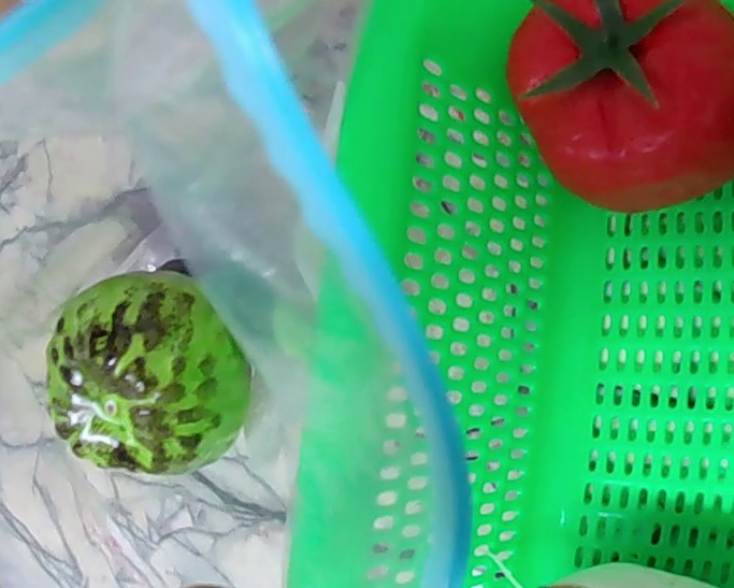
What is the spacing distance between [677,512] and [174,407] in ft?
0.557

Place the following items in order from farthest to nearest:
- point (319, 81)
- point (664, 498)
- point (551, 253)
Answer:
point (319, 81) > point (551, 253) > point (664, 498)

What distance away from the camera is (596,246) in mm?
247

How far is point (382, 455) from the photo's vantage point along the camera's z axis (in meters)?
0.188

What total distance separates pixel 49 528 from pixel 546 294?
14.14 inches

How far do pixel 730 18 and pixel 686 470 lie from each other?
5.76 inches

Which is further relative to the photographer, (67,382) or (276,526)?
(276,526)

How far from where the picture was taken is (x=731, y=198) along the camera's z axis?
22.0 cm

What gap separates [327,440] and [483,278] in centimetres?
7.3

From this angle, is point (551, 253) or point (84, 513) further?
point (84, 513)

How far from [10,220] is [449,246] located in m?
0.423

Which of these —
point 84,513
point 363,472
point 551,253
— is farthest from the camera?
point 84,513

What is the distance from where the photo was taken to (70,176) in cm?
46.2

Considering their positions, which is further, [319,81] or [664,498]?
[319,81]

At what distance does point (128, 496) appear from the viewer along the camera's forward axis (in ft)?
1.240

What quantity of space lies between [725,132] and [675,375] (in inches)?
3.40

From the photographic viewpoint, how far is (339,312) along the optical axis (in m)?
0.191

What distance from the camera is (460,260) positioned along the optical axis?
21.7 cm

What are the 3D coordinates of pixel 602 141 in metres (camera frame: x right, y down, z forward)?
(0.064, -0.041, 0.188)

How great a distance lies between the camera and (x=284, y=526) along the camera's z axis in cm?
31.3

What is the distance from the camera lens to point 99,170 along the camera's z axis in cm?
44.0

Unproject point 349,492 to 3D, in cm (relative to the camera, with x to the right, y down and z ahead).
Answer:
(-0.5, 5.2, 18.6)

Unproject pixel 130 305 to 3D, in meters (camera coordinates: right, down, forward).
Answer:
(-0.079, 0.005, 0.234)
